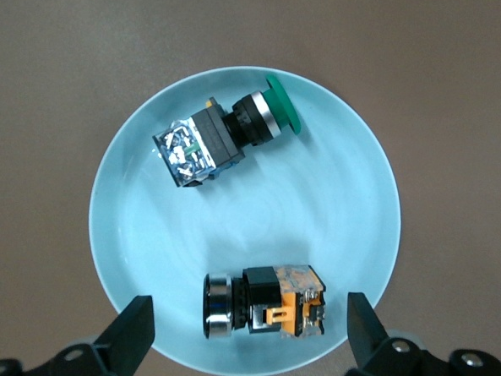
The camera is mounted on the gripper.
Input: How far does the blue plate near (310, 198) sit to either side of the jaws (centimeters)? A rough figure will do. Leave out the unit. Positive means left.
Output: -3
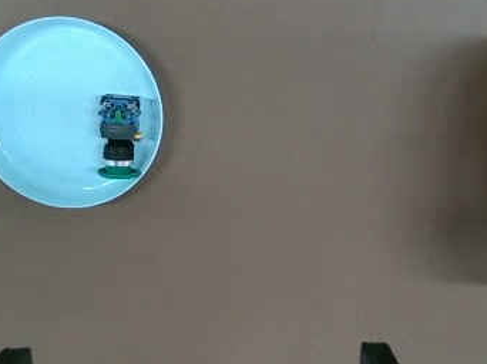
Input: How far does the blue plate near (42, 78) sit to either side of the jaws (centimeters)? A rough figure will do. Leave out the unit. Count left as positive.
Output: 18
